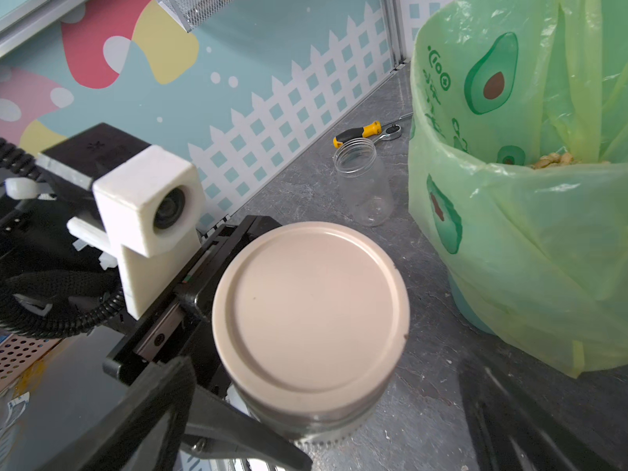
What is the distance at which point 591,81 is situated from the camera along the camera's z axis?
0.710 ft

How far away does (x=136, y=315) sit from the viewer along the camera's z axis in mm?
141

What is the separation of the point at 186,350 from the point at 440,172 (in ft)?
0.538

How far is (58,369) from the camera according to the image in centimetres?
58.3

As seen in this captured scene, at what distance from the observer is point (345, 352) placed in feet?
0.332

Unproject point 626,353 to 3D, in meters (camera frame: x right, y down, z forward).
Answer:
(0.237, 0.084, 0.196)

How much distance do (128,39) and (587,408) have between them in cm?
77.8

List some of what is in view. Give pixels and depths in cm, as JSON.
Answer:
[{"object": "flat beige lid", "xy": [309, 310], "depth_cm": 11.2}]

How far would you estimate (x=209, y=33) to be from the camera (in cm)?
51.2

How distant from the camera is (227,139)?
630mm

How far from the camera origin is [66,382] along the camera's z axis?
0.548 metres

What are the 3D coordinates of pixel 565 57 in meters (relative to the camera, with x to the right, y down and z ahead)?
(0.218, -0.144, 0.219)

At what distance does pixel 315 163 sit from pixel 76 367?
64.6 cm

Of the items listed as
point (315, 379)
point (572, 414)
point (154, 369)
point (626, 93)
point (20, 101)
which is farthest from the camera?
point (20, 101)

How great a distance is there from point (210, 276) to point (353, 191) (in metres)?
0.277

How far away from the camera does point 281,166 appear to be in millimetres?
741

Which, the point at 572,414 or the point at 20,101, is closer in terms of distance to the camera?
the point at 572,414

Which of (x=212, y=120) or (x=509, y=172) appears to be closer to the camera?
(x=509, y=172)
